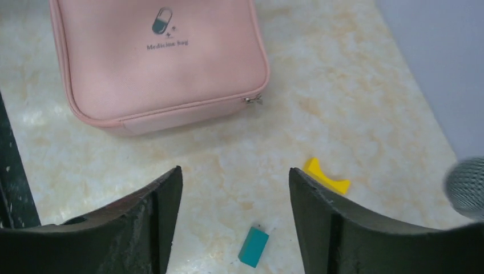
The yellow block @ (338, 185) is positioned to the gripper's right.
In the gripper's forward direction, the gap from the tips to the yellow block @ (338, 185) measures 12 centimeters.
